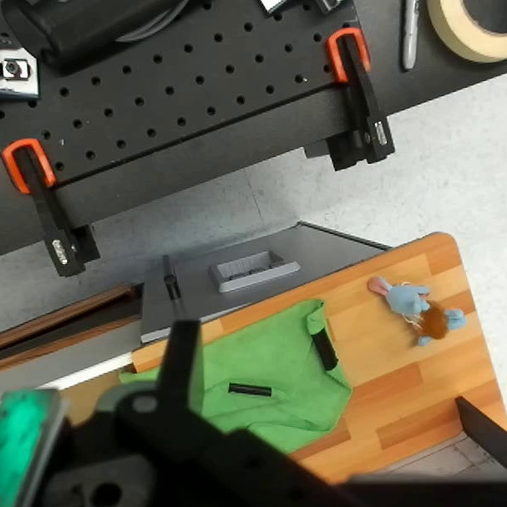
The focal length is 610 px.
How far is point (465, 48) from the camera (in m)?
0.517
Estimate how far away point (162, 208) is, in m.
1.219
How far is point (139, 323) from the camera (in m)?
0.833
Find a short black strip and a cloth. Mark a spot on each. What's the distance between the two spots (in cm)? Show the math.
Short black strip: at (255, 390), depth ≈ 68.2 cm
Cloth: at (266, 357), depth ≈ 68.6 cm
Offset across the image ≈ 3.9 cm
Depth offset = 68.6 − 68.2 = 0.4 cm
Straight-line distance = √(offset across the image² + depth offset²) = √(3.9² + 0.4²) = 3.9 cm
